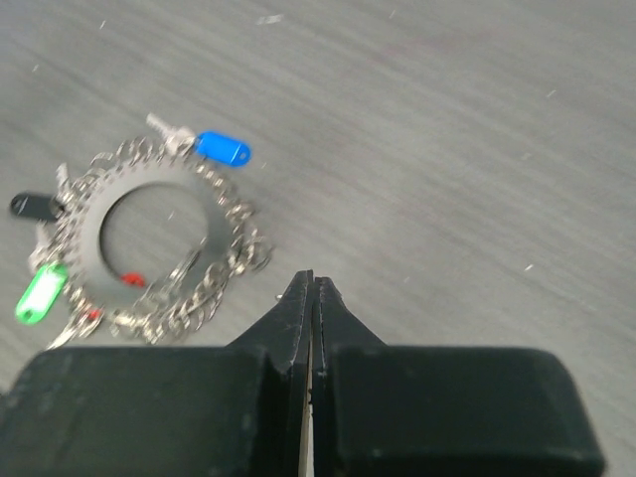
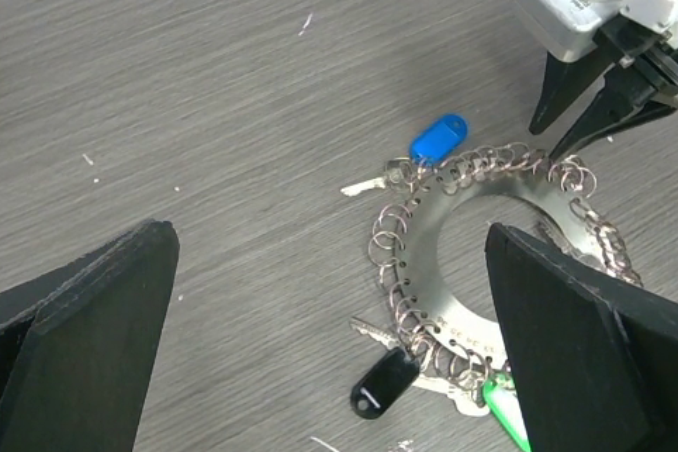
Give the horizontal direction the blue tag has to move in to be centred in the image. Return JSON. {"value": "left"}
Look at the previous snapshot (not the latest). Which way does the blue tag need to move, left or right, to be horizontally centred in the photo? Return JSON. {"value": "right"}
